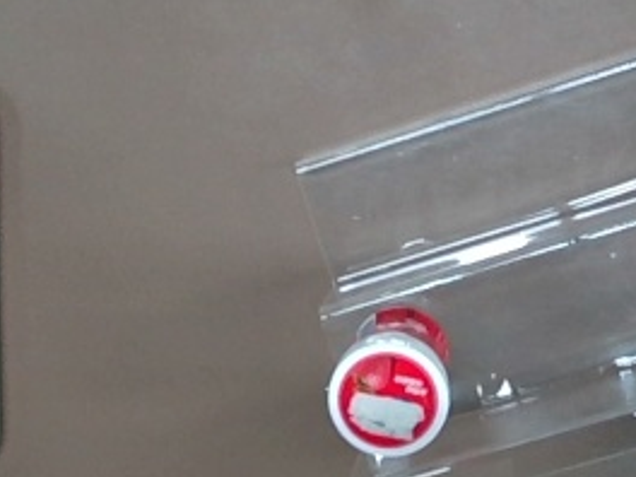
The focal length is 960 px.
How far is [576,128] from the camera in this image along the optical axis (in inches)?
22.09

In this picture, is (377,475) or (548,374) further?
(548,374)

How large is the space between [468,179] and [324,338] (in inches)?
5.32

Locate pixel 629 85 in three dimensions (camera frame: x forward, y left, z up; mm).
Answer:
(552, -186, 91)

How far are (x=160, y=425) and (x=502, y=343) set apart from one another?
0.743 ft

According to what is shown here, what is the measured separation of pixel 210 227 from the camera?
61.0 cm

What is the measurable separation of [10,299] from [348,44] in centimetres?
27.1

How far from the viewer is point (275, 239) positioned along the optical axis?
0.603 metres

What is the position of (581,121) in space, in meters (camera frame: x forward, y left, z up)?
(0.560, -0.158, 0.070)

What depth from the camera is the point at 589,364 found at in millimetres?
578

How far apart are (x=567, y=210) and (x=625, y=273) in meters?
0.053

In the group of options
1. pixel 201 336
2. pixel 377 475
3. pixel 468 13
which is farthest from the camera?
pixel 201 336

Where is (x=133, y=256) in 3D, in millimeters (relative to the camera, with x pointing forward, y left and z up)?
(622, 115, -11)

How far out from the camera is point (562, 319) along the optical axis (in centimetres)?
57.7

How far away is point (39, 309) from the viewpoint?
25.07 inches

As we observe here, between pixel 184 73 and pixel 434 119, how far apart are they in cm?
15.7

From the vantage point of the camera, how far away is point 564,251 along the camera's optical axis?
568 mm

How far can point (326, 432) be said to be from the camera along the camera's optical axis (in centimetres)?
61.5

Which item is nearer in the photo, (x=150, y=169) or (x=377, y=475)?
(x=377, y=475)

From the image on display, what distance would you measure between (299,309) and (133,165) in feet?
0.451

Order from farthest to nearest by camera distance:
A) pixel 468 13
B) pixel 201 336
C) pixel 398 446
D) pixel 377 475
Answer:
pixel 201 336 > pixel 468 13 > pixel 377 475 > pixel 398 446

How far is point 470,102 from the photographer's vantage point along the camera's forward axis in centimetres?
56.9

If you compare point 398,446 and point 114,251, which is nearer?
point 398,446
